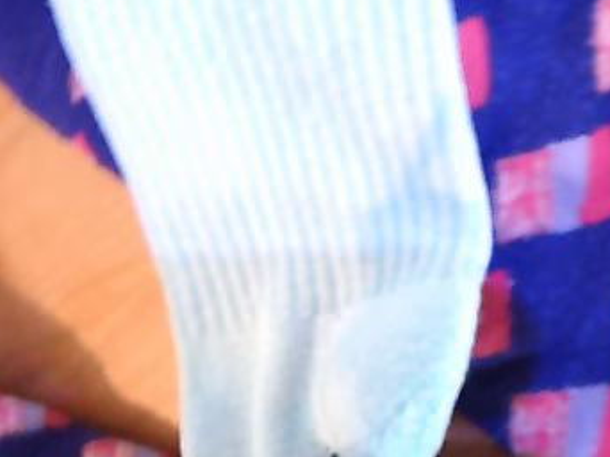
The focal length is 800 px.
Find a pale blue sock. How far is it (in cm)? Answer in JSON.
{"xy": [289, 199], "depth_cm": 14.1}
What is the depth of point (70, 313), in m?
0.181
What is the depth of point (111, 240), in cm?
17.5
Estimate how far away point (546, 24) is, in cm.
13.1
